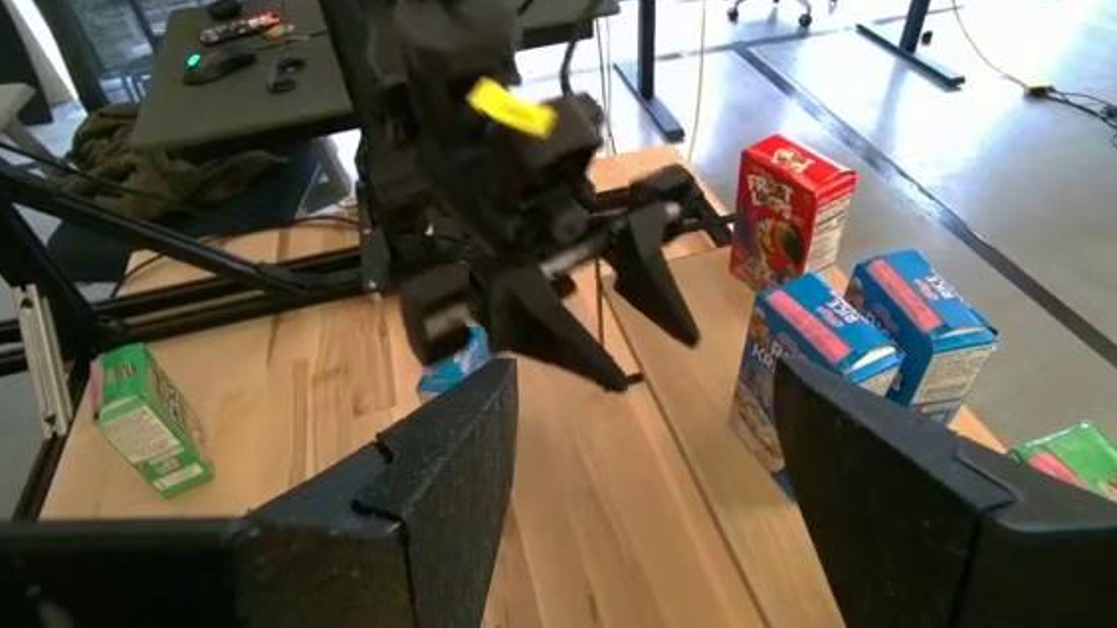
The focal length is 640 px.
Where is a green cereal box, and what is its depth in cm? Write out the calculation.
Location: (147, 420)
Edge pixels: (101, 360), (196, 484)
Size in pixels = sqrt((196 - 101)^2 + (484 - 360)^2) = 156 px
Real size: about 13.6 cm
Depth = focal length * real size / size in pixels = 640 * 13.6 / 156 = 55.8 cm
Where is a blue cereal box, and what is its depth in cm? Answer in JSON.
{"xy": [900, 292], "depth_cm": 35.2}
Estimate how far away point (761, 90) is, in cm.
303.4
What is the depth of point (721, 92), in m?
3.037
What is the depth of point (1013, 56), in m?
3.200
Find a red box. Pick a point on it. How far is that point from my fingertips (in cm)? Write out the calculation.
Where the fingertips would meet: pixel (656, 381), depth: about 10.9 cm
Red box: pixel (799, 185), depth: about 44.8 cm
Forward = object depth - fingertip depth = 44.8 - 10.9 = 33.9 cm
Right of the fingertips: about 13.3 cm
Down from the fingertips: about -7.9 cm
Total distance = sqrt(forward^2 + right^2 + down^2) = sqrt(33.9^2 + 13.3^2 + (-7.9)^2) = 37.3 cm
